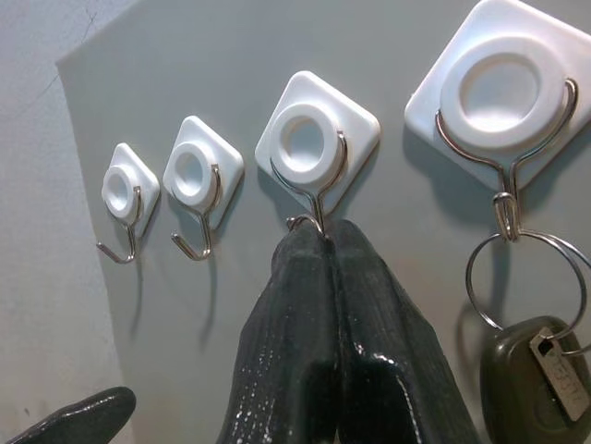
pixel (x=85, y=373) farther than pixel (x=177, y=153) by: 9.4 cm
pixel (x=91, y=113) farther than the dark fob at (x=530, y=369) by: 13.8 cm
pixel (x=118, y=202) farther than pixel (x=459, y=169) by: 10.1 cm
